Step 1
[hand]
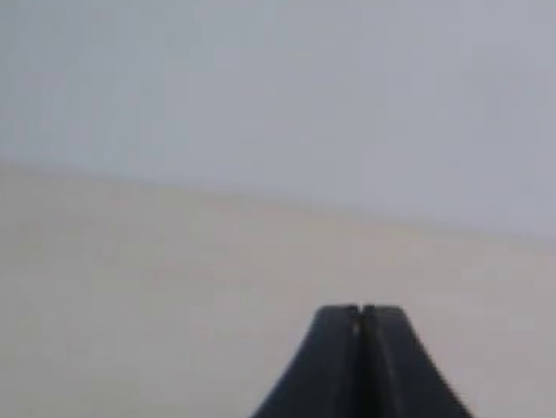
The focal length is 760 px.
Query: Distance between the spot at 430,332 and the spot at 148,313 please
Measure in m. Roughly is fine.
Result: 0.19 metres.
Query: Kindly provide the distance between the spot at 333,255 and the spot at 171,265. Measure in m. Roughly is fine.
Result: 0.12 metres.
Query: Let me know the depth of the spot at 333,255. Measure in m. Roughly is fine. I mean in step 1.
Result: 0.59 metres.
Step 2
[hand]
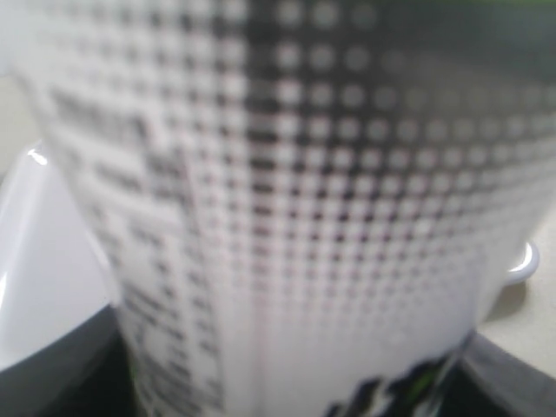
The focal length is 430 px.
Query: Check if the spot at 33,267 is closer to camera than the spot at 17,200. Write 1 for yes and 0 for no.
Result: 1
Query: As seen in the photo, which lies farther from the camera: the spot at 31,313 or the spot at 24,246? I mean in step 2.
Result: The spot at 24,246.
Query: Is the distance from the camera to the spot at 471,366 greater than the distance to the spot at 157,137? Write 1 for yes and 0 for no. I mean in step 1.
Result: 0
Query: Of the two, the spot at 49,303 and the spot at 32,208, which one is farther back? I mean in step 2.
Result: The spot at 32,208.
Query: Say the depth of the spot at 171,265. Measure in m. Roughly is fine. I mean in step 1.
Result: 0.56 metres.
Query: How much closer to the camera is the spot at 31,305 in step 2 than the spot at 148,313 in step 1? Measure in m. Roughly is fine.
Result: 0.34 metres.
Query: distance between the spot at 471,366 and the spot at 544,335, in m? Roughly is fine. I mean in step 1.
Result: 0.07 metres.
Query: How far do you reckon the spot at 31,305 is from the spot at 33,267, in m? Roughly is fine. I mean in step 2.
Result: 0.02 metres.
